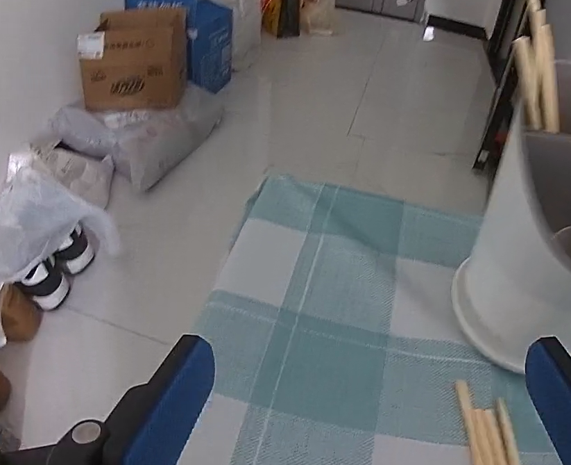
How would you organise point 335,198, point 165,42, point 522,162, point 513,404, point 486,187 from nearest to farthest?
point 522,162, point 513,404, point 335,198, point 165,42, point 486,187

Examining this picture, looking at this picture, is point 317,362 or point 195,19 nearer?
point 317,362

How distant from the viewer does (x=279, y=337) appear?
0.263 meters

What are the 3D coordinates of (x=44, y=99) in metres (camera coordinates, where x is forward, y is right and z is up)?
(0.917, -0.621, 0.320)

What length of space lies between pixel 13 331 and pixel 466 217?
768mm

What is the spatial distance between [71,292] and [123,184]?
33.2cm

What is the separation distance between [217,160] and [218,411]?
934mm

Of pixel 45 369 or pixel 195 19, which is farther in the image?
pixel 195 19

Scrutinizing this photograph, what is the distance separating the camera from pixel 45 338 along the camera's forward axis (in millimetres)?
705

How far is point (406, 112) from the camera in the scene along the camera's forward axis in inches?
53.34

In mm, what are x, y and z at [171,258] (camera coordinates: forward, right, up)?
(862, -238, -53)

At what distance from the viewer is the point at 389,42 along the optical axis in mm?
1880

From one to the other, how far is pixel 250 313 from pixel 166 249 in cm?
64.8

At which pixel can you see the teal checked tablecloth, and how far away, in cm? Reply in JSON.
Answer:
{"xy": [334, 313], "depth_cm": 27.8}

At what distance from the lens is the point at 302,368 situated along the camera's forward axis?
0.248 meters

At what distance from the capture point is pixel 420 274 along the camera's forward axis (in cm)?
30.6

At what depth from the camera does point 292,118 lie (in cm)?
127.6

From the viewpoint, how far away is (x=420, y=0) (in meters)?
2.108

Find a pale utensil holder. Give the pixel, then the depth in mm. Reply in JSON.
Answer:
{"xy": [563, 257], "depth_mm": 174}
